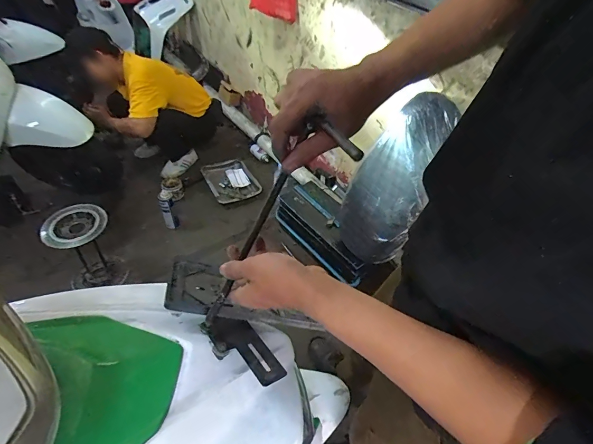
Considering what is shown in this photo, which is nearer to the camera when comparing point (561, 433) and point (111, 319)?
point (561, 433)

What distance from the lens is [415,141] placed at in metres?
1.102

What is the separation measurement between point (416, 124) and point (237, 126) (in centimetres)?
157.0

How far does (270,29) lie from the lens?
6.031 feet

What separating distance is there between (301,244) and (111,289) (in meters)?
1.184

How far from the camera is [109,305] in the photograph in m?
0.463

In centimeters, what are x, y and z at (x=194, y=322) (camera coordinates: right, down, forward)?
(-14.4, 14.3, 48.7)

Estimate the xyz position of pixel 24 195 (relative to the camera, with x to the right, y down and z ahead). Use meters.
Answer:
(-1.272, -0.126, 1.649)

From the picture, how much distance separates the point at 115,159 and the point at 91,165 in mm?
143

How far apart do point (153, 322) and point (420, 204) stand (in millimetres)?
933

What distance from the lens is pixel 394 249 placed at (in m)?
1.264

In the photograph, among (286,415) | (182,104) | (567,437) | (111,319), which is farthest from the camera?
(182,104)

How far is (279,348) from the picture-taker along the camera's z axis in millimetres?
564

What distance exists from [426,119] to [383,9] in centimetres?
49.7

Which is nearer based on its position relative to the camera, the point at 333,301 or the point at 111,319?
the point at 333,301

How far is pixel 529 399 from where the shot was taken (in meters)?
0.234

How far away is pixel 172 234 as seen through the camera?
1.608 metres

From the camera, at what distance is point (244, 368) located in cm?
46.4

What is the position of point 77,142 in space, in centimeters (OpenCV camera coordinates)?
(-96.0, -35.1, 153.7)

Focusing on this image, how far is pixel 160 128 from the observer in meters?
1.862

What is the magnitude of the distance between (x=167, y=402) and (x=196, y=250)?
126.5cm

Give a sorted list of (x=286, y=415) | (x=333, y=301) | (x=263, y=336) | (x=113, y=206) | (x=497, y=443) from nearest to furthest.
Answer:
(x=497, y=443) < (x=333, y=301) < (x=286, y=415) < (x=263, y=336) < (x=113, y=206)
